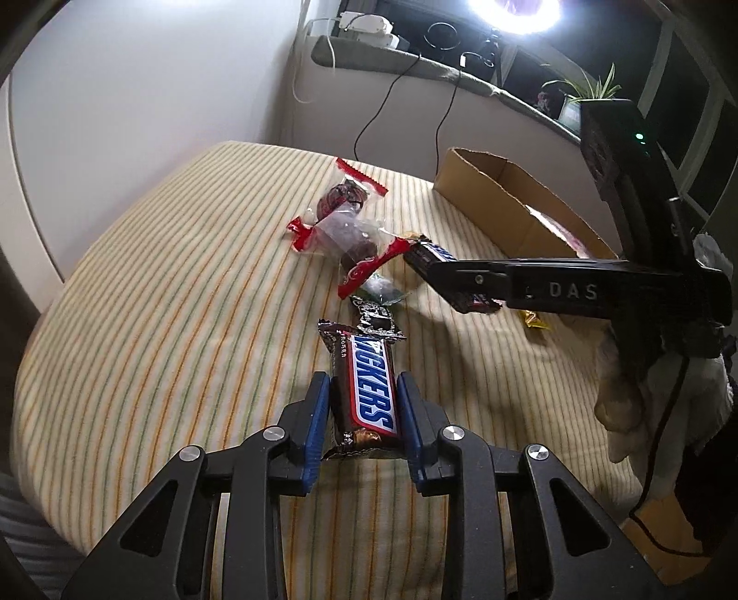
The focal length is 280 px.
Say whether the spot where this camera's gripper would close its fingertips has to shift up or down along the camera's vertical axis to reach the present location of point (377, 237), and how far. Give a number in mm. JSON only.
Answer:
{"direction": "up", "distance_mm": 78}

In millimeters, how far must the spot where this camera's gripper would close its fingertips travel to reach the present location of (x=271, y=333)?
61

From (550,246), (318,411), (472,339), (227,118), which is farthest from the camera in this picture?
(227,118)

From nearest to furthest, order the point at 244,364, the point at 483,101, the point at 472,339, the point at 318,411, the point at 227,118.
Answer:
the point at 318,411, the point at 244,364, the point at 472,339, the point at 227,118, the point at 483,101

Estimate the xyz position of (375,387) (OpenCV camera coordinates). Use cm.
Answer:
(0.4, 3.2, 10.9)

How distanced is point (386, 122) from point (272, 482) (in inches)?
26.28

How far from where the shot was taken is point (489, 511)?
4.7 centimetres

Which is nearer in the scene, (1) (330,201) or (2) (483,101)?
(1) (330,201)

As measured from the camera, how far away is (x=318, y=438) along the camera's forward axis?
0.272 ft

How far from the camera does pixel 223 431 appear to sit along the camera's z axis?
0.364 ft

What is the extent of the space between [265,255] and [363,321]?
9.5 centimetres

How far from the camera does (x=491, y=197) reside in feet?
0.891

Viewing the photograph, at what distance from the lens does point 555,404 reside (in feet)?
0.560

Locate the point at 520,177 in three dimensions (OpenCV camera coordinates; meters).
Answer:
(0.251, -0.209, 0.374)

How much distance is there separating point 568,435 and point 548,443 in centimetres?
2.8

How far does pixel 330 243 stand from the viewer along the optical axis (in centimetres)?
18.1

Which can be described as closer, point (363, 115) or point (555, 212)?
point (555, 212)

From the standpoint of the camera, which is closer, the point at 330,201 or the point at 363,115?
the point at 330,201

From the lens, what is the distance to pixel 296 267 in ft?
0.632

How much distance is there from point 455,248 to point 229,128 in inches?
15.82

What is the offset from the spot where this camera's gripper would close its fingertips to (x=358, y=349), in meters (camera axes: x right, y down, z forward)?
(-0.003, -0.016, -0.008)

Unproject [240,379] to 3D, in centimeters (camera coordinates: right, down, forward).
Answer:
(-6.3, 3.7, 13.0)

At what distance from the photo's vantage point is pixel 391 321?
15.9 centimetres

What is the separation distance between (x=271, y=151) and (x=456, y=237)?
253 millimetres

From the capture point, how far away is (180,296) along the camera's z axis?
0.150 meters

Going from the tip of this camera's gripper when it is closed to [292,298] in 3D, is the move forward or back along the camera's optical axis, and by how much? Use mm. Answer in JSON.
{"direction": "forward", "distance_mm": 43}

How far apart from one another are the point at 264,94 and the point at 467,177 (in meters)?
0.433
